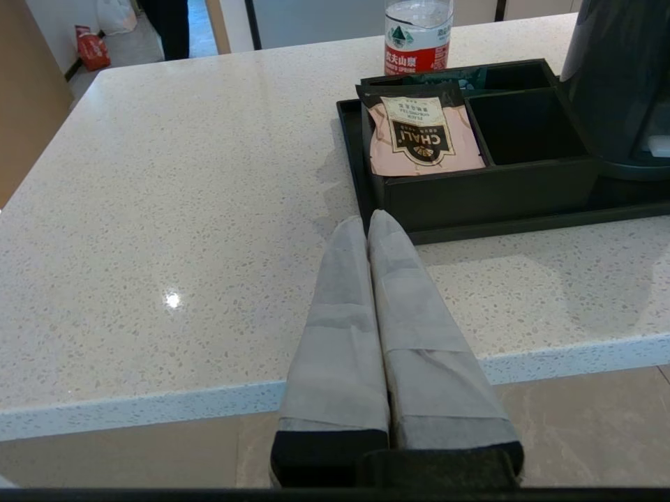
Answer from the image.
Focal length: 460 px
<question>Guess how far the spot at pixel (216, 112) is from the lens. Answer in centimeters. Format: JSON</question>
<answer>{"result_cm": 57.9}</answer>
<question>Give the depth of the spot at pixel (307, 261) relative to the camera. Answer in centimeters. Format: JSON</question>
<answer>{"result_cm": 37.5}</answer>
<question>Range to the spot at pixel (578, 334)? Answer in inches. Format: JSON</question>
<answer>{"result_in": 12.2}</answer>
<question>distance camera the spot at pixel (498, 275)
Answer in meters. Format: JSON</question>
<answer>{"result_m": 0.351}</answer>
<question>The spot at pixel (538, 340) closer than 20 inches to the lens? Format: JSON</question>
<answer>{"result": true}</answer>
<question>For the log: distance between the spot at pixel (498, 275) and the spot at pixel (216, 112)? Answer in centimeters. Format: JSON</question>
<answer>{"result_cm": 40.9}</answer>
